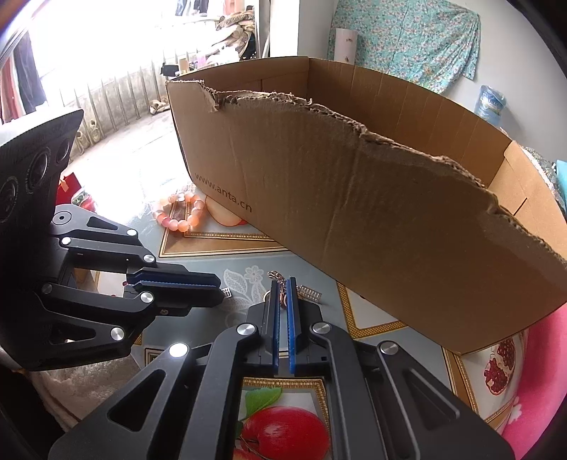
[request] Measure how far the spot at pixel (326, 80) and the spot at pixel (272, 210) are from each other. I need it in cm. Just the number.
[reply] 24.0
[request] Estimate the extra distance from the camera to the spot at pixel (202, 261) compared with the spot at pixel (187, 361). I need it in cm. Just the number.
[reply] 9.7
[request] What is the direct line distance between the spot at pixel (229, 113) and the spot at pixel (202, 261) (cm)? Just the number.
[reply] 11.0
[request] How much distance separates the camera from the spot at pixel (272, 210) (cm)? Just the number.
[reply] 14.7
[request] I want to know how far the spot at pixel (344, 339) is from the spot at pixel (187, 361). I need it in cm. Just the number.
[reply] 6.0
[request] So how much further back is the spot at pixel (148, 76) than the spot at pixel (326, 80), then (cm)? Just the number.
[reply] 129.1
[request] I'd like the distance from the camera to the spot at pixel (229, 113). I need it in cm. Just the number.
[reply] 10.7
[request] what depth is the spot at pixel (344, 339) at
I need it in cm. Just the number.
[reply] 7.4
